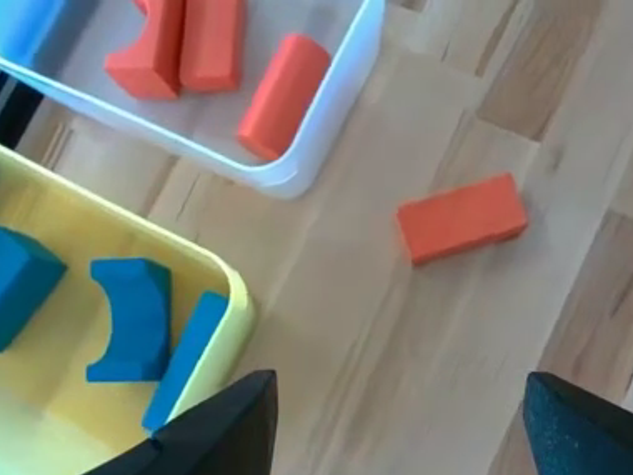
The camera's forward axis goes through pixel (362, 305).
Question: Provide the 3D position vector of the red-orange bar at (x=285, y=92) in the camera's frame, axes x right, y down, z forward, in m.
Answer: (-0.038, -0.104, 0.264)

